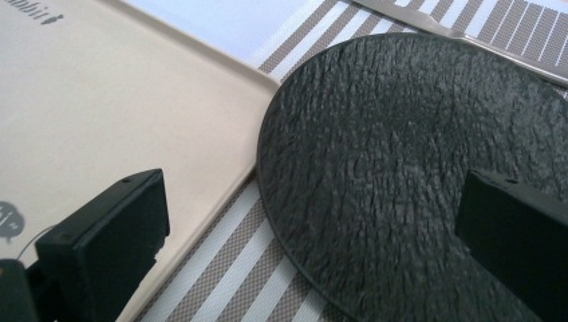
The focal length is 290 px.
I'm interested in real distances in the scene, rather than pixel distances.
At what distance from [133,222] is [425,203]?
0.532 feet

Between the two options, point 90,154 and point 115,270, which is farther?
point 90,154

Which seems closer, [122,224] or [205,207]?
[122,224]

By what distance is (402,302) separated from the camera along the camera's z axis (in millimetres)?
146

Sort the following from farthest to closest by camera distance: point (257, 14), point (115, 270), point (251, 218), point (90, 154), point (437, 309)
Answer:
point (257, 14) > point (90, 154) > point (251, 218) > point (437, 309) > point (115, 270)

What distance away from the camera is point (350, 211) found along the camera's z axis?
6.77 inches

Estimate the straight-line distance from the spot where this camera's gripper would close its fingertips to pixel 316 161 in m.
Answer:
0.074

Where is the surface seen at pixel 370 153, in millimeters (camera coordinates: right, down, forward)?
(57, -5, 191)

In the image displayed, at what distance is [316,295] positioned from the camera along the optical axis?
16.4 centimetres

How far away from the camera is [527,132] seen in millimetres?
192

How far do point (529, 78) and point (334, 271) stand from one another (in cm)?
19.5

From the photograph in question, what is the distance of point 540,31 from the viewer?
0.259 meters

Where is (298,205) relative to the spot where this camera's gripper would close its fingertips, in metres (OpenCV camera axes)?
(0.000, 0.020, 0.056)

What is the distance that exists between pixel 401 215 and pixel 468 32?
195 millimetres

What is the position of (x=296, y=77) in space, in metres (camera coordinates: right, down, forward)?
(0.009, -0.059, 0.206)

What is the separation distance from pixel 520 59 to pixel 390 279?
0.714 feet

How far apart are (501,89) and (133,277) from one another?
24.8cm

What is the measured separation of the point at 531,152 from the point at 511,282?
0.157 m

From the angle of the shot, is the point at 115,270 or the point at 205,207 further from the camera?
the point at 205,207

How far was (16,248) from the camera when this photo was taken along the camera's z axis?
17.8 centimetres

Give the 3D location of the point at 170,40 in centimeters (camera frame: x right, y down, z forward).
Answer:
(-9.9, -10.5, 25.5)

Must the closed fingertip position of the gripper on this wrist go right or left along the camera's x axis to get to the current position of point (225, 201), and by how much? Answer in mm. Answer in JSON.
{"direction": "left", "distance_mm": 45}

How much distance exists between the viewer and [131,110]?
224mm

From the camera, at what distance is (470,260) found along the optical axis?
15.9cm

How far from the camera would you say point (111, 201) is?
7.0cm

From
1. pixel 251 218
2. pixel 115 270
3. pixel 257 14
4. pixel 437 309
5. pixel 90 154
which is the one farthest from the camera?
pixel 257 14

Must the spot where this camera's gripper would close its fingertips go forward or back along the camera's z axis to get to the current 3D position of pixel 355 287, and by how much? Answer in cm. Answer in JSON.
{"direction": "forward", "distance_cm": 3.5}
